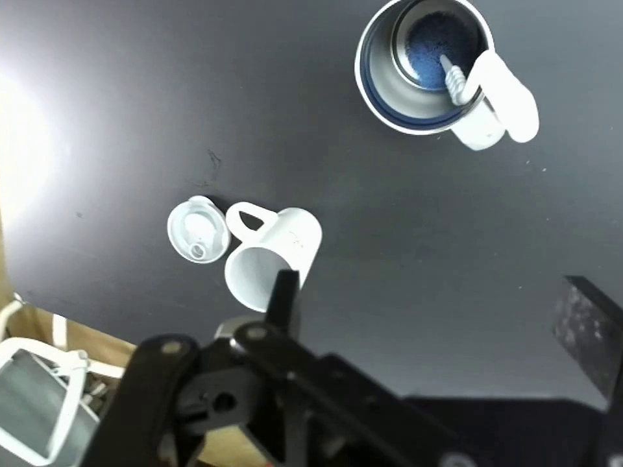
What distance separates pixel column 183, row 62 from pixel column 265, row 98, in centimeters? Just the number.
10.5
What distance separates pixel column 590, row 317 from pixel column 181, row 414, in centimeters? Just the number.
11.3
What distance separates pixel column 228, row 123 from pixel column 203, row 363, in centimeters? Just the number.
50.8
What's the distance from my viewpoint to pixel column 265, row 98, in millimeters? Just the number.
560
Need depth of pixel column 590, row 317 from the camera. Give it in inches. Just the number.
5.2
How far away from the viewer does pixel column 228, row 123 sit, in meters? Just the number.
0.587
